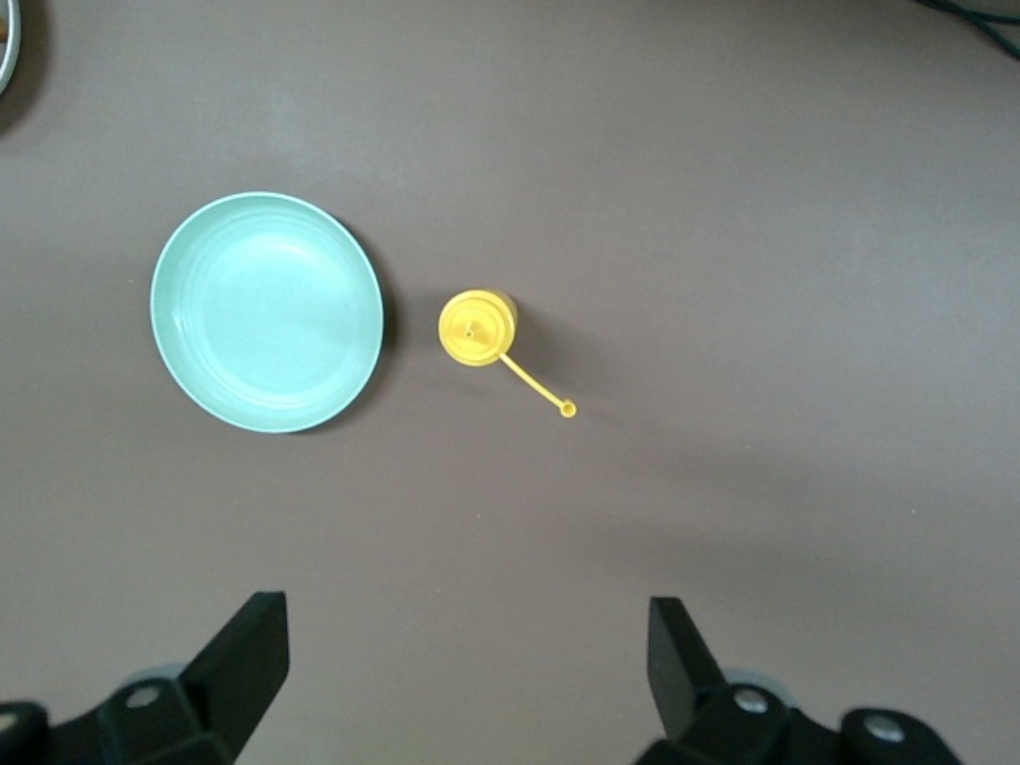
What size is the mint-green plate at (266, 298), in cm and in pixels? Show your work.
Real span: about 19.8 cm
Edge pixels: (266, 193), (266, 431)
Span in the image = 431 - 193 = 238 px
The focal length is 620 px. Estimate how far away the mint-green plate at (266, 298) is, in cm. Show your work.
Depth = focal length * real span / span in the image = 620 * 19.8 / 238 = 51.6 cm
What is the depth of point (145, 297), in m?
0.538
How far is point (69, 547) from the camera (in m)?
0.585
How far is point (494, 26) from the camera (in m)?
0.484
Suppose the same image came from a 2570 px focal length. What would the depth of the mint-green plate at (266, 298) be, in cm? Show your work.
Depth = focal length * real span / span in the image = 2570 * 19.8 / 238 = 213.8 cm
